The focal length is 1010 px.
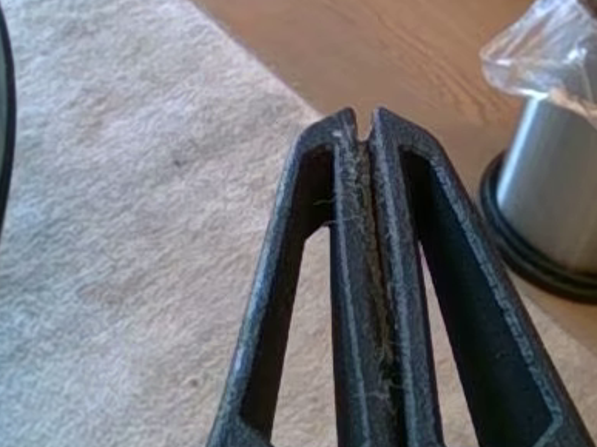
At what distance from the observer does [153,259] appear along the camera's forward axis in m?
1.012

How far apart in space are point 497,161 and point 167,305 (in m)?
0.395

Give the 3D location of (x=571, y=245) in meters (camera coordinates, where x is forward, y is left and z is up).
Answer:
(1.001, -0.266, -0.023)

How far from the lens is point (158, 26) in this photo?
1.256 meters

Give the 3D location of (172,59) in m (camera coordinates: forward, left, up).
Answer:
(1.217, 0.155, 0.197)

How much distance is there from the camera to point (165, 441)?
34.71 inches

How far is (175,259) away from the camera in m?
1.014

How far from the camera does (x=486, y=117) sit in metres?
1.209

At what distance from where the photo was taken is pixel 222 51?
4.046 feet

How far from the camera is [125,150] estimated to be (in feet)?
3.649

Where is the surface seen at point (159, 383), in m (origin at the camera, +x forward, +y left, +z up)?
(0.919, 0.127, -0.145)

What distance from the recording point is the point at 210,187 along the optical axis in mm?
1083

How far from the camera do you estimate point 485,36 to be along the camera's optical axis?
131.2 centimetres
